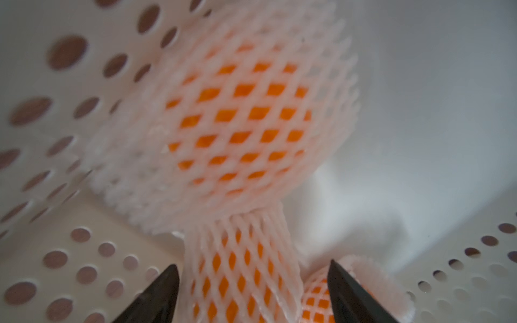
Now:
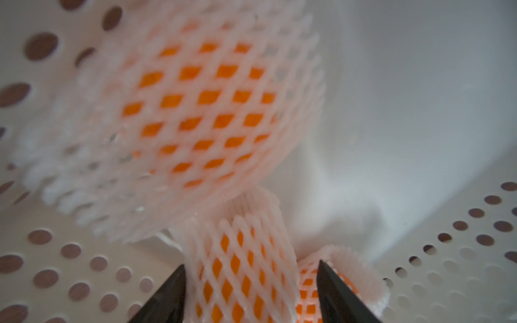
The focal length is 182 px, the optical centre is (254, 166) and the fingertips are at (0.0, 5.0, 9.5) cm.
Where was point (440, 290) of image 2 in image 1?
[467, 306]
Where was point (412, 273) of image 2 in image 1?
[436, 288]
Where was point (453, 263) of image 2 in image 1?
[482, 279]
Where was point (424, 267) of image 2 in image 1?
[449, 282]
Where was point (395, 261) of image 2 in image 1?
[418, 274]
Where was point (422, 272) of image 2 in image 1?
[448, 288]
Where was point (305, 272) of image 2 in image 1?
[315, 280]
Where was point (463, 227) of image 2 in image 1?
[491, 243]
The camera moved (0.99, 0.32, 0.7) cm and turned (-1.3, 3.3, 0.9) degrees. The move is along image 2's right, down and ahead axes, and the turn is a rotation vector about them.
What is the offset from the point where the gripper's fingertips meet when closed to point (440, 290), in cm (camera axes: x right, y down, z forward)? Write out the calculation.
Match in image 1: (467, 306)
Lens distortion: small
With the camera's turn undone = (467, 306) rotated by (1.3, -3.3, -0.9) degrees = (443, 288)
Shift in x = 443 - 440 = 3 px, too small to triangulate
Depth ≈ 13.2 cm
Right of the camera ≈ 13.6 cm
Down from the camera ≈ 8.4 cm
From the fingertips = (right, down, depth) - fingertips = (13.6, 8.4, 13.2) - (0.0, 5.0, 9.5) = (13.6, 3.4, 3.7) cm
Would the fingertips close on that exact spot? no
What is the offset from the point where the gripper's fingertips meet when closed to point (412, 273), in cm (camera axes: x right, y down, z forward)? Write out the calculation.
Match in image 1: (436, 288)
Lens distortion: small
With the camera's turn undone = (436, 288) rotated by (1.3, -3.3, -0.9) degrees = (416, 273)
Shift in x = 416 - 412 = 4 px, too small to triangulate
Depth ≈ 14.6 cm
Right of the camera ≈ 12.8 cm
Down from the camera ≈ 8.1 cm
From the fingertips = (right, down, depth) - fingertips = (12.8, 8.1, 14.6) - (0.0, 5.0, 9.5) = (12.8, 3.1, 5.1) cm
Would the fingertips close on that exact spot? no
